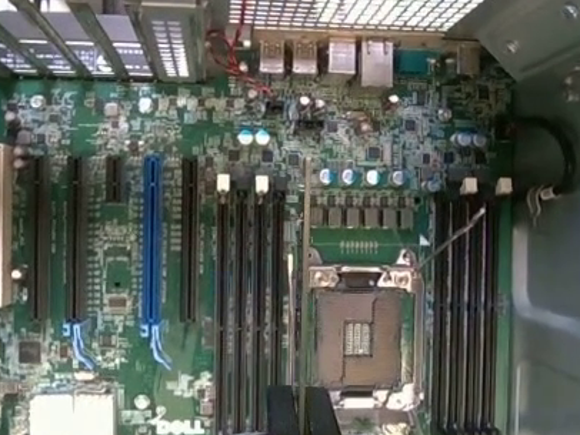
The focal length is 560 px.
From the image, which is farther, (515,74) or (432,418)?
(432,418)

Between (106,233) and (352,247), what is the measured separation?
138 millimetres

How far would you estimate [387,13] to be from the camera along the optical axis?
26.6cm

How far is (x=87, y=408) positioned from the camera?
297 mm

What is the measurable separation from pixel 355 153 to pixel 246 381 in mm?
143

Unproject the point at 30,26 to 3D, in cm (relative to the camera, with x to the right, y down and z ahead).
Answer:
(-10.7, -7.9, 22.6)

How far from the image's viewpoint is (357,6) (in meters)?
0.253

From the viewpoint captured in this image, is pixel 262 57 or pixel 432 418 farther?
pixel 432 418

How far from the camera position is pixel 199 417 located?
1.014 ft

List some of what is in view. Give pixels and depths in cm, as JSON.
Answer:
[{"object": "processor socket", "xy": [360, 337], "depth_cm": 32.1}]

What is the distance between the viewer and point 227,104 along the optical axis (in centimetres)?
31.5

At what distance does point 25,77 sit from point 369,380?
0.838 ft

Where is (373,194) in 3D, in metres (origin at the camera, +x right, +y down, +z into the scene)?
(0.047, -0.013, 0.325)

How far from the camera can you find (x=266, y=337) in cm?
31.3

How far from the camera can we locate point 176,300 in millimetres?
309

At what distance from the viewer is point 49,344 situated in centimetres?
29.9

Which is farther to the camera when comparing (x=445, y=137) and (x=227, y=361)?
(x=445, y=137)

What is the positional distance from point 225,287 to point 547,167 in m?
0.184
